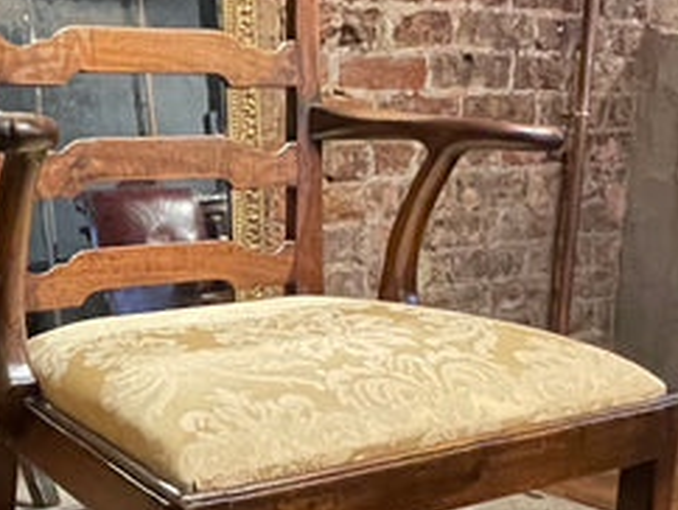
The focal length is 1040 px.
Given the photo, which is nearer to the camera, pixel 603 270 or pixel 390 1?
pixel 390 1

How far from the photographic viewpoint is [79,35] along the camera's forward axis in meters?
1.21

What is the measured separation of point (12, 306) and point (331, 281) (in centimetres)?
125

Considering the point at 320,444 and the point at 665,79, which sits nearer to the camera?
the point at 320,444

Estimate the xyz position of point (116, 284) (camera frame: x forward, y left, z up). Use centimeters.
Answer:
(125, 27, -3)

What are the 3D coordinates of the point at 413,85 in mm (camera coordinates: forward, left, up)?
(2300, -144, 347)

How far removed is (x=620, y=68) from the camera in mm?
2887

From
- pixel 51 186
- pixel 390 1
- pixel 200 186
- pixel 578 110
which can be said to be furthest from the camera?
pixel 578 110

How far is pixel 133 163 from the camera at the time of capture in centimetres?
127

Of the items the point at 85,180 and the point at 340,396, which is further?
the point at 85,180

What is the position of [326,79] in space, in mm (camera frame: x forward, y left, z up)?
(2131, 32, 338)

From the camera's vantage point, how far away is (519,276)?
267 centimetres

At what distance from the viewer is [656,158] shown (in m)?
2.95

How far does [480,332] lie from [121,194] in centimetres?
90

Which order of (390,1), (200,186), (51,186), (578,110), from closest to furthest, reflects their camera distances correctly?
(51,186)
(200,186)
(390,1)
(578,110)

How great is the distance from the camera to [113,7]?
5.68 ft

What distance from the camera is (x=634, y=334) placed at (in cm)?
301

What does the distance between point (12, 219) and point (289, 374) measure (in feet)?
0.96

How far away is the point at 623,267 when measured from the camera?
9.91 feet

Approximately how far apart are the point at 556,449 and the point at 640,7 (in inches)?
83.0

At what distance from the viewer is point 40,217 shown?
5.27 feet

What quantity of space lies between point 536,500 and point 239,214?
31.8 inches

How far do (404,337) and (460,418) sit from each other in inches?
4.8
